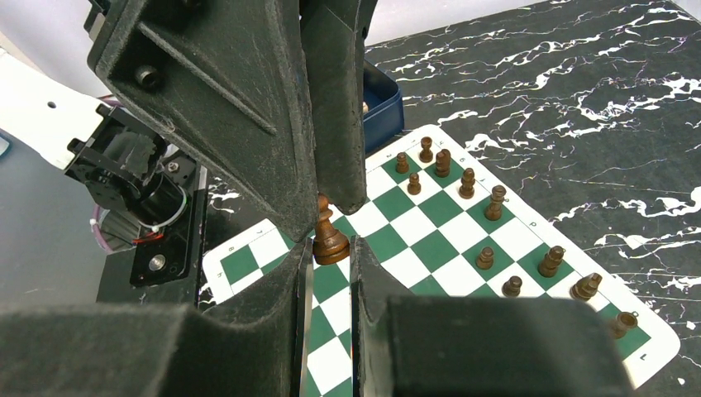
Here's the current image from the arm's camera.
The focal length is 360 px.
1. what depth is pixel 608,234 at
(in cm) A rough figure will do. Reply in plain English.
I'd say 35 cm.
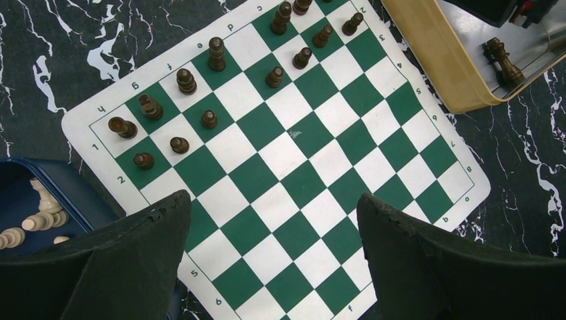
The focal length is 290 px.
2. what depth is pixel 161,213 at
(in cm) A rough figure will do. Reply in plain English.
I'd say 11 cm.
